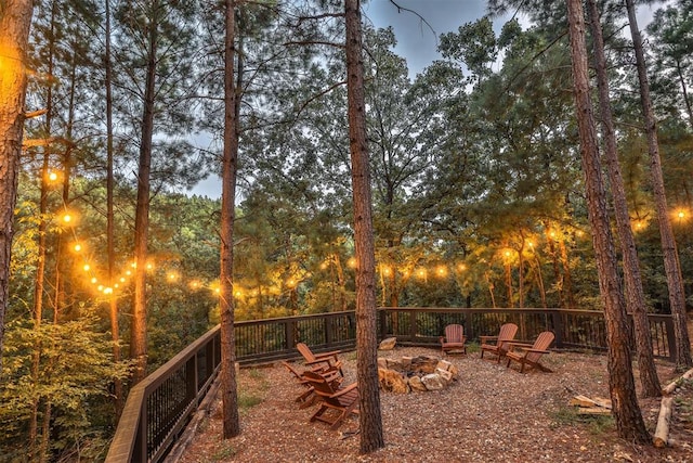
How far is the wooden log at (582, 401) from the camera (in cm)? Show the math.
Edges: (571, 399), (596, 405)
Real size ≈ 33.2 cm
Apparent size = √((596 − 571)² + (405 − 399)²) = 26 px
Focal length ≈ 340 px
Distance = focal length × real size ÷ apparent size = 340 × 33.2 ÷ 26 = 434.2 cm
